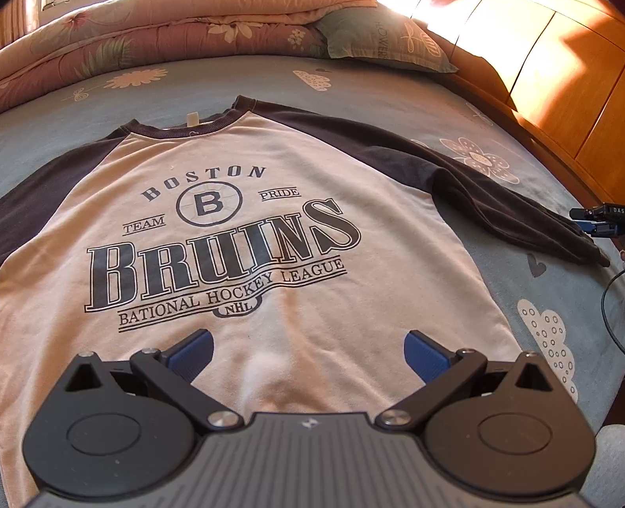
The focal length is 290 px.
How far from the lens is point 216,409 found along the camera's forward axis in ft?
0.21

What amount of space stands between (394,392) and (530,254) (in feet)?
0.89

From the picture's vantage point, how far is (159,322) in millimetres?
173

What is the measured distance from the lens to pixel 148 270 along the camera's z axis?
0.20 metres

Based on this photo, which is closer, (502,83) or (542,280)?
(542,280)

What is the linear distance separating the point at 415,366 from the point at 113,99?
0.60m

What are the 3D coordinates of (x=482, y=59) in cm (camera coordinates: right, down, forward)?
(51.6, -59.6, 63.6)

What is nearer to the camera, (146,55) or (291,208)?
(291,208)

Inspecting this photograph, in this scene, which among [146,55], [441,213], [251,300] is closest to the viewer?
[251,300]

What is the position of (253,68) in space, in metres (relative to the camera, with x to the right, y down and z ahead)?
(-0.130, -0.418, 0.557)

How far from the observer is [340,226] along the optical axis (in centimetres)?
25.6

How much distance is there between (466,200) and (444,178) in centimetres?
3.4

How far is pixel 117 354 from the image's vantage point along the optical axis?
15.1cm

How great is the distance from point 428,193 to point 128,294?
0.29m

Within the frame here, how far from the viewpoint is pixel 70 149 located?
27.9 centimetres

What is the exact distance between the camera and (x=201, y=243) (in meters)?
0.22

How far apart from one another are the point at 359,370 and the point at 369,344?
0.80 inches

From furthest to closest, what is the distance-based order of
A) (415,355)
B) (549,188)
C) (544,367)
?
1. (549,188)
2. (415,355)
3. (544,367)

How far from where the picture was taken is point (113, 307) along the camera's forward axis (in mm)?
172

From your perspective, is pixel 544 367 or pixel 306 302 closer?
pixel 544 367

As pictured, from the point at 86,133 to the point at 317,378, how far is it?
1.448 ft

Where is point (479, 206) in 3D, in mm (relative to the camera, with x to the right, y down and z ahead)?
(205, -60, 315)

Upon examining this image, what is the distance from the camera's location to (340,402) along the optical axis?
160 mm
